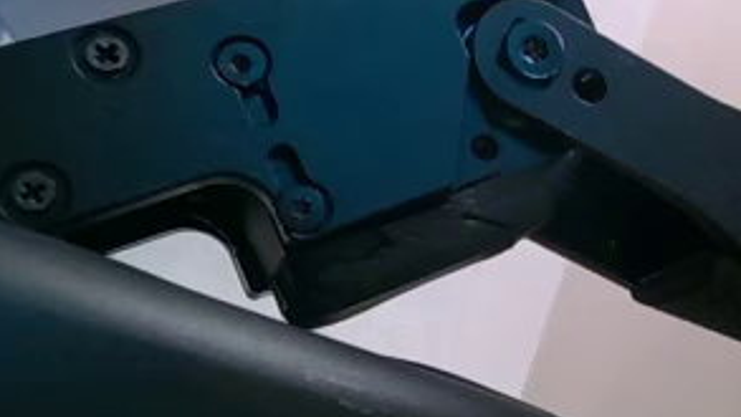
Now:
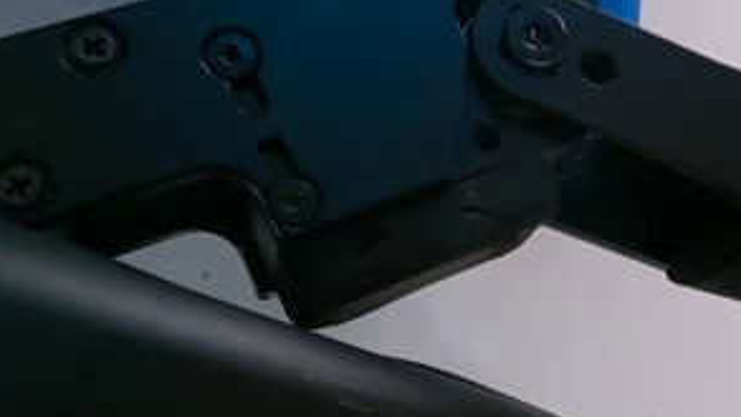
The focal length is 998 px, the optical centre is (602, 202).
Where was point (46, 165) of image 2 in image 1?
on the gripper
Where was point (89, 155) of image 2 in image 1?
on the gripper
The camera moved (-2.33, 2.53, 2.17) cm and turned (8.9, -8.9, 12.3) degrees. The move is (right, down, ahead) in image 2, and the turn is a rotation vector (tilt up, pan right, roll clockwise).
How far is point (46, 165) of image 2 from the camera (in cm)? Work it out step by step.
In image 1: it moves with the camera, so can't triangulate
Depth by eye: about 7.3 cm
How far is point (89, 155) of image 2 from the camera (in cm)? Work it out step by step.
In image 1: it moves with the camera, so can't triangulate
Depth by eye: about 7.5 cm
